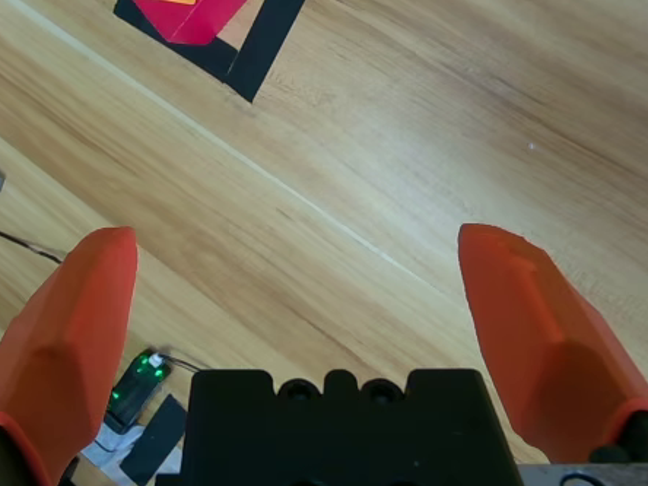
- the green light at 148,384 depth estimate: 37.0 centimeters
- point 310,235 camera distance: 31.7 centimeters
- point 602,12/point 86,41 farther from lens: Point 86,41
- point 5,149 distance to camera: 37.2 centimeters
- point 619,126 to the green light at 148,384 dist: 30.4 centimeters
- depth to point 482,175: 27.9 centimeters
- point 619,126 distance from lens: 25.5 centimeters
